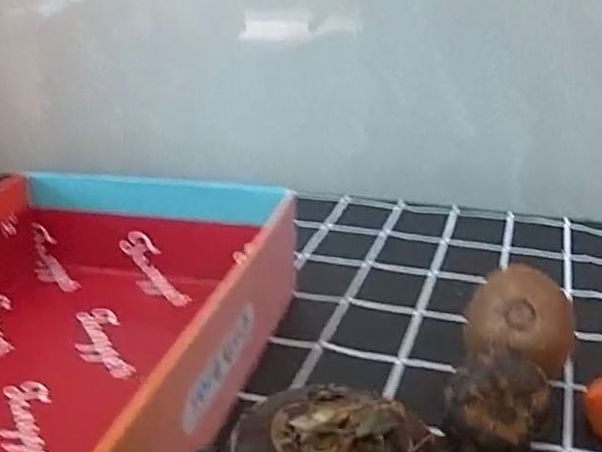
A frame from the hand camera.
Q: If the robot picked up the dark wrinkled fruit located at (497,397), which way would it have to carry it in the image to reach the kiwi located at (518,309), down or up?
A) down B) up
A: B)
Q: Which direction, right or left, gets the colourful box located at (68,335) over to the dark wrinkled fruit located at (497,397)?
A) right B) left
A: A)
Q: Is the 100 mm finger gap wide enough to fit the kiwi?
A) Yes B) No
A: A)
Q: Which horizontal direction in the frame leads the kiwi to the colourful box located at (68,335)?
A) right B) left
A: B)
